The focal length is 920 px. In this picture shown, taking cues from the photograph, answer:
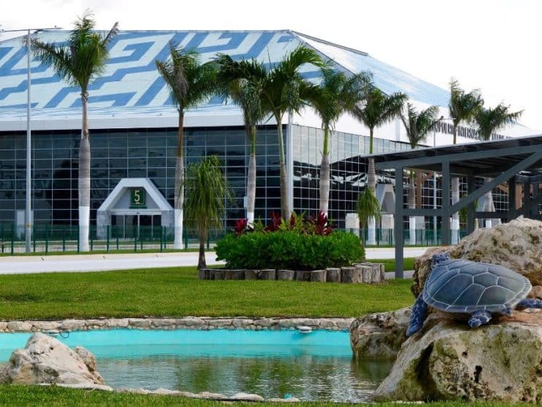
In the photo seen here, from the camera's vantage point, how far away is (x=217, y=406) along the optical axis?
8025mm

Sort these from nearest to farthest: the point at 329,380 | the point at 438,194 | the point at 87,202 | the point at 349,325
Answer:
the point at 329,380, the point at 349,325, the point at 87,202, the point at 438,194

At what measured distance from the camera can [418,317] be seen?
10779mm

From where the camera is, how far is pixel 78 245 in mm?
45137

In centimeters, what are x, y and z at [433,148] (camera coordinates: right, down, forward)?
(436, -147, 2481)

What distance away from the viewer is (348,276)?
2310cm

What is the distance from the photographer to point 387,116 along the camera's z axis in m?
58.7

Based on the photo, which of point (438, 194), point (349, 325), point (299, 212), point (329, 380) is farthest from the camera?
point (438, 194)

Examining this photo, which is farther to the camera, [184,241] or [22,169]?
[22,169]

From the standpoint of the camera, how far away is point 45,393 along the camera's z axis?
868 cm

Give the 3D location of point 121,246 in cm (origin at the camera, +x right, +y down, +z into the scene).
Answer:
(-781, 226, 4829)

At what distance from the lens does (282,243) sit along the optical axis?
22.9 m

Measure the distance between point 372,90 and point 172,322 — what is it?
143ft

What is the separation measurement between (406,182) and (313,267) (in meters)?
50.3

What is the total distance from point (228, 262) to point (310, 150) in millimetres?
40169

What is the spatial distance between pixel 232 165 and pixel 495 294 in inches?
2135

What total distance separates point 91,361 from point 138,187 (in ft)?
177

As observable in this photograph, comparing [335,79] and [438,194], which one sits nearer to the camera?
[335,79]

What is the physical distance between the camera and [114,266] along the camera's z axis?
1323 inches

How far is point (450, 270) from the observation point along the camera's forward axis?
10.4 m

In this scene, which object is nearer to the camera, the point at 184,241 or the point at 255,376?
the point at 255,376

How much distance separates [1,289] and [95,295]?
2.33 m

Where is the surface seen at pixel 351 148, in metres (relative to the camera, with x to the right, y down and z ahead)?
(5.90, -4.04, 68.10)
